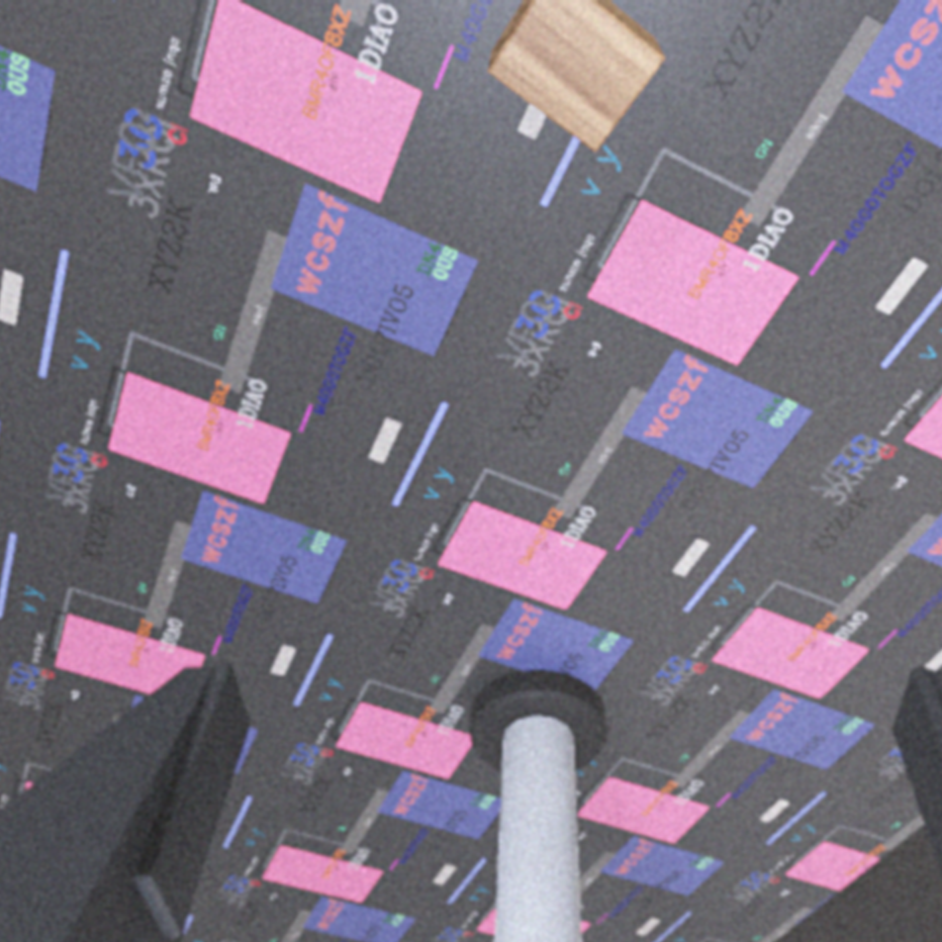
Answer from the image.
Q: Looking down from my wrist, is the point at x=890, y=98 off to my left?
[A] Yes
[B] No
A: B
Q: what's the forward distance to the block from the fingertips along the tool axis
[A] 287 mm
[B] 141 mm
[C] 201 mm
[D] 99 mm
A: A
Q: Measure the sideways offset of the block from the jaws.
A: 3 mm to the right.
